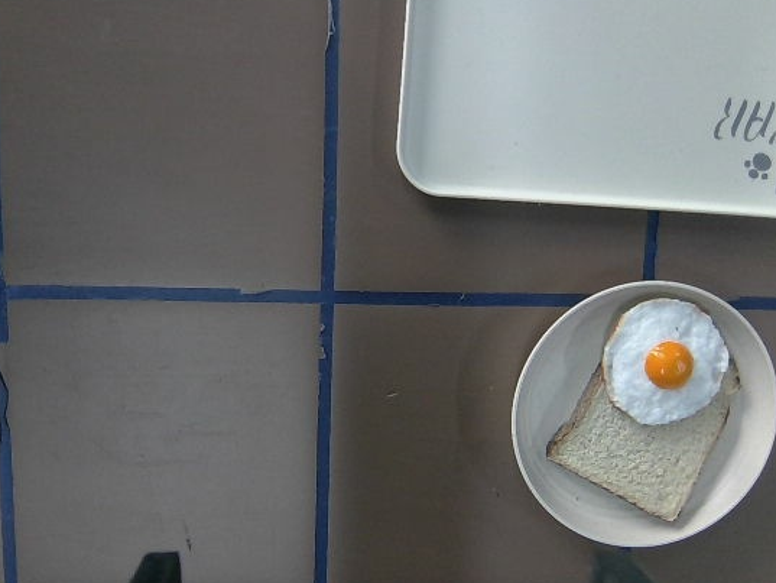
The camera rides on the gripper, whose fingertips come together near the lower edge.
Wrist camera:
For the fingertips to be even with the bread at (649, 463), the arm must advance 0.33 m.
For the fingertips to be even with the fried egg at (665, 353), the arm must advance 0.32 m.
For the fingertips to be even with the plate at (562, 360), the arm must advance 0.34 m.
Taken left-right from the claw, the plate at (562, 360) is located 0.16 m right.
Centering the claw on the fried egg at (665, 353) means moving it 0.22 m right and 0.00 m up.
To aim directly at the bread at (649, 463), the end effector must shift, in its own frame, down.
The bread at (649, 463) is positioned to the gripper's right.
